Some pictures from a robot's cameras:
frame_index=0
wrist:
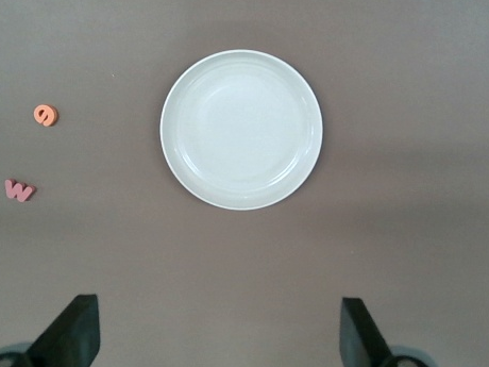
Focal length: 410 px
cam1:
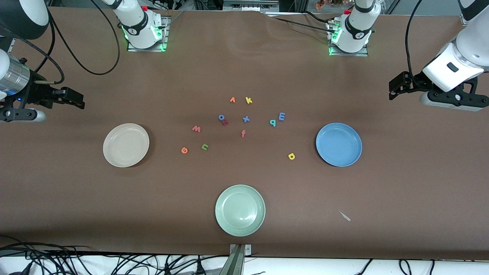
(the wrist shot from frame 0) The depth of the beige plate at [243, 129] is 52 centimetres.
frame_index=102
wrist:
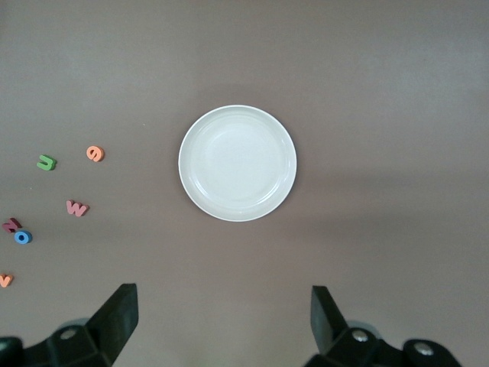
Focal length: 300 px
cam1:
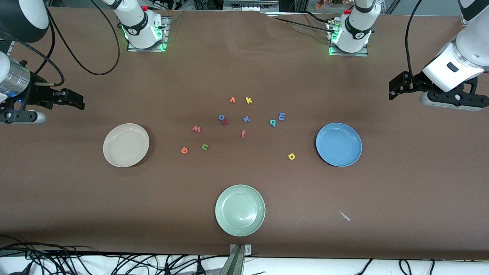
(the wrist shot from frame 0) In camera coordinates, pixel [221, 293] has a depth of 59 centimetres.
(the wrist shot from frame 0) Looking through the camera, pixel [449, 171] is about 53 centimetres away.
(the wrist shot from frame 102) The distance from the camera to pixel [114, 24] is 47 centimetres.
